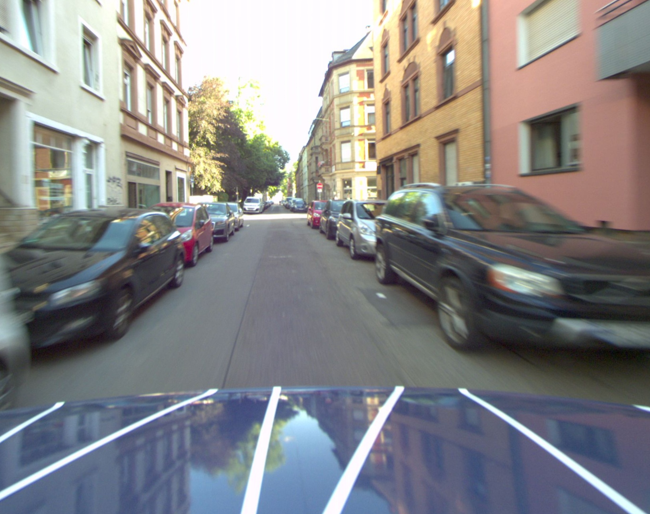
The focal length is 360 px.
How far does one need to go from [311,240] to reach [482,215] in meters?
9.98

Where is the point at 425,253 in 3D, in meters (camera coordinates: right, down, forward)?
(1.20, -0.08, 4.69)

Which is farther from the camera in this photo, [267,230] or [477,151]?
[267,230]

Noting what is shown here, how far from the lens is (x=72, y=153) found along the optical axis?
9332 millimetres

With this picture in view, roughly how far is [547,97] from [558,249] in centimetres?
608

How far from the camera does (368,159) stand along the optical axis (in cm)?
3553

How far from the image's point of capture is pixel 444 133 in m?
13.7

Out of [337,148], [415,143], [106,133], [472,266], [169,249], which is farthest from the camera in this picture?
[337,148]

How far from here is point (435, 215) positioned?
4.99 m

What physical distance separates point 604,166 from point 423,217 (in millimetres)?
4530

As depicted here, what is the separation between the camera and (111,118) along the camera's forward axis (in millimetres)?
11254

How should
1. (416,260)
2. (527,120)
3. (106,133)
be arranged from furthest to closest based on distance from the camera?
(106,133)
(527,120)
(416,260)

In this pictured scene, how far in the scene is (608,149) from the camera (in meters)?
7.29

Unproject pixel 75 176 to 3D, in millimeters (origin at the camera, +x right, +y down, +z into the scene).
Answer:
(-7256, -2302, 9473)

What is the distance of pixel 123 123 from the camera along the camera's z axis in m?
12.1

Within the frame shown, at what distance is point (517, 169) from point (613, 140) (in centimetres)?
275

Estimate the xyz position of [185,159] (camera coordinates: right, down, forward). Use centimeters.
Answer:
(-840, -580, 2019)

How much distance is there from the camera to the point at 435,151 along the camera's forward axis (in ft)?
47.5

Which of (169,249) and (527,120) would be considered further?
(527,120)

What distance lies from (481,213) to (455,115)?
9.46m

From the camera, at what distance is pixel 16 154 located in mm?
6937

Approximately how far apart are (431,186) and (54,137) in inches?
524
